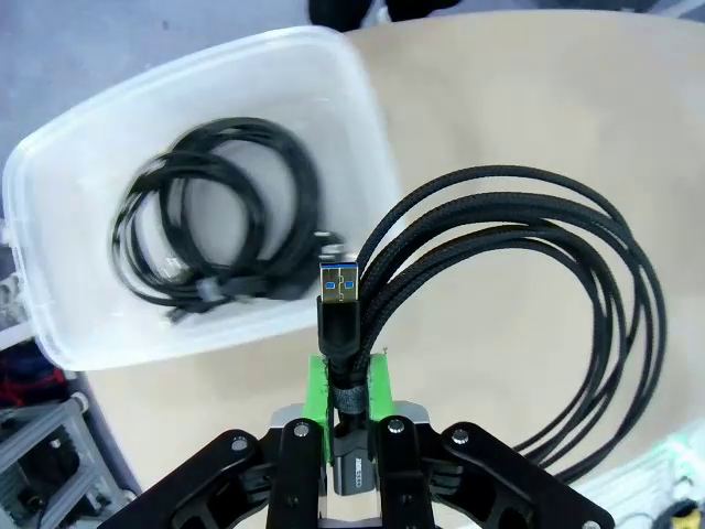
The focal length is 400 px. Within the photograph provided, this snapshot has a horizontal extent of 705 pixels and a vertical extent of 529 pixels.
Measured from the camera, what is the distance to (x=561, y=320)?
0.40 metres

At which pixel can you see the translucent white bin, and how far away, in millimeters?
(66,331), 298 millimeters

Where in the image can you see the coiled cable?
(530, 285)

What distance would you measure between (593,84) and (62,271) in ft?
1.98

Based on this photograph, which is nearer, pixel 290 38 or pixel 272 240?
pixel 290 38

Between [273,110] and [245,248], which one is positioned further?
[273,110]

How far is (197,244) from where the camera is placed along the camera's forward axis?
14.59 inches

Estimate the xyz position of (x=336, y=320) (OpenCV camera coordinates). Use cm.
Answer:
(-0.5, 1.6, 12.8)

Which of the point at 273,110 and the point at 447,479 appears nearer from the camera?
the point at 447,479

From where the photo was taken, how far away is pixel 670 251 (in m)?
0.39

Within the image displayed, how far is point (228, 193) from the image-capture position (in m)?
0.37

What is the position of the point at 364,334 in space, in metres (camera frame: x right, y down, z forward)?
(0.004, 0.022, 0.139)

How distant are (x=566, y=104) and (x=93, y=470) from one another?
1828 millimetres

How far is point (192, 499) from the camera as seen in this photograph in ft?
0.26

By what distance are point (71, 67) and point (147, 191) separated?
1363 mm

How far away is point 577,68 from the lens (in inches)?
14.20

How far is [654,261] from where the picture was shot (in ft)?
1.28

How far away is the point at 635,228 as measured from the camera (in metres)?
0.39

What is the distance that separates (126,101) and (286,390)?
31.5 cm

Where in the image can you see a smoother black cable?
[215,219]
